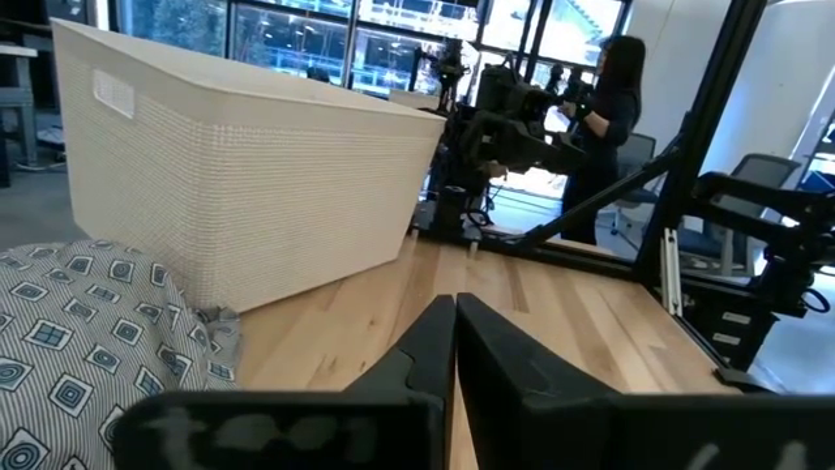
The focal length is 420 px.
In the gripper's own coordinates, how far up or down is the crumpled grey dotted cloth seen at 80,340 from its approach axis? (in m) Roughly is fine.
Down 0.08 meters.
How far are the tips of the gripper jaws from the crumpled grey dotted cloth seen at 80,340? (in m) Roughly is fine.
Around 0.23 meters.
